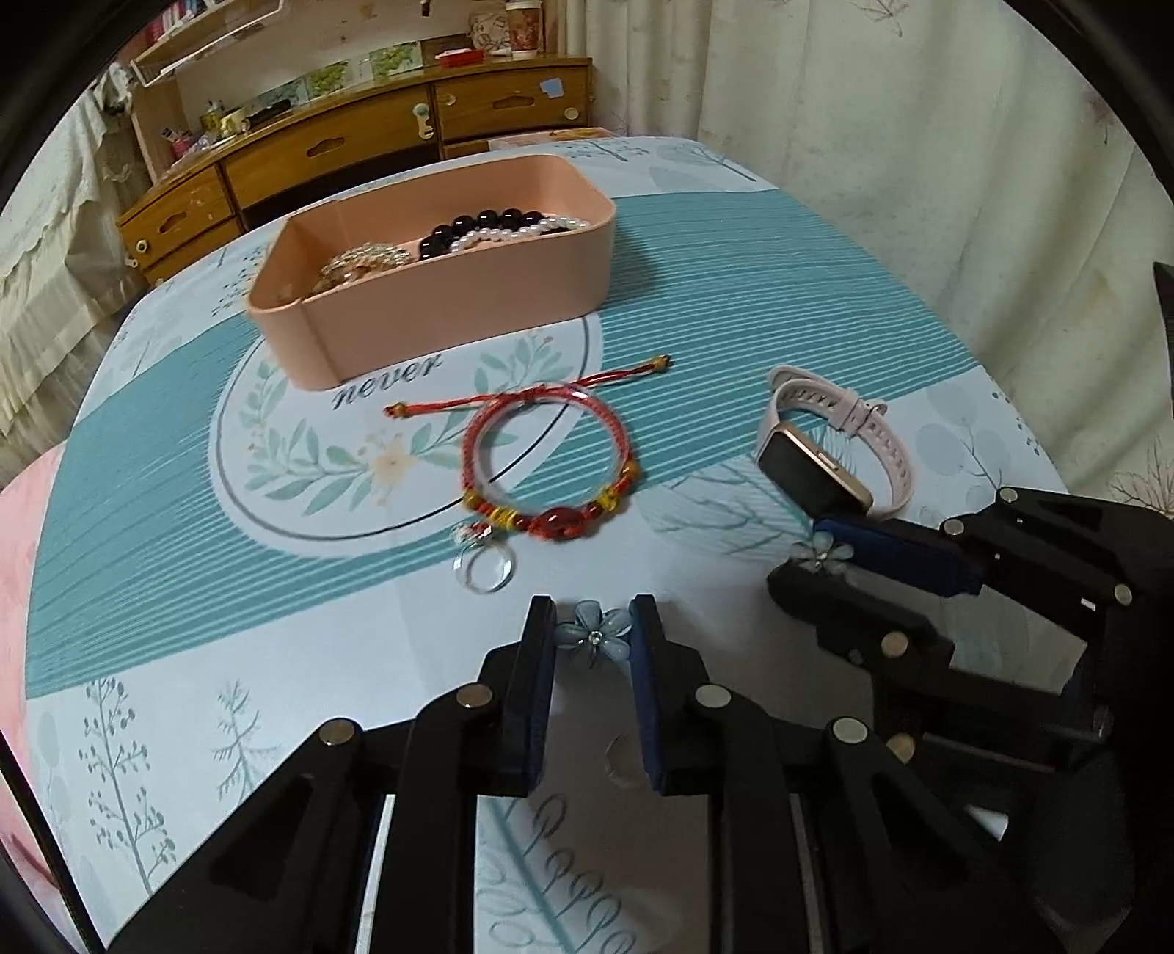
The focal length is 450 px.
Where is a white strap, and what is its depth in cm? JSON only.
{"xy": [797, 389], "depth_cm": 16.2}
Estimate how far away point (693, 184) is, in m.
0.302
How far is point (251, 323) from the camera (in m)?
0.217
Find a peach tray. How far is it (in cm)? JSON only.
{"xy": [486, 289], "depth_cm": 17.1}
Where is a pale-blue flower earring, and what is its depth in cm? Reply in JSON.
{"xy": [596, 630], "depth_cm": 12.6}
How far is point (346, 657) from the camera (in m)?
0.123
